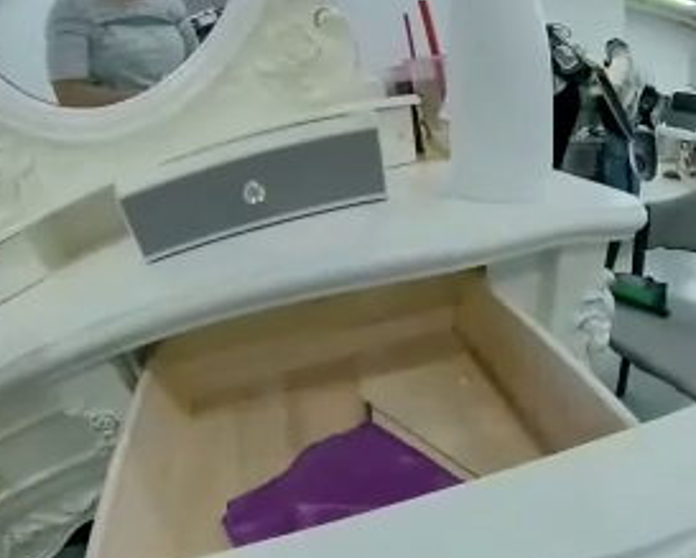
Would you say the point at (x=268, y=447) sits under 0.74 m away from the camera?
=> yes
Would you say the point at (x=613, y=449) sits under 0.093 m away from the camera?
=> no
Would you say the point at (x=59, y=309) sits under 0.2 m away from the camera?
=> no
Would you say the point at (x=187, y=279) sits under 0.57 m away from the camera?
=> yes
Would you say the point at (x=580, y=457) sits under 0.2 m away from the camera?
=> yes
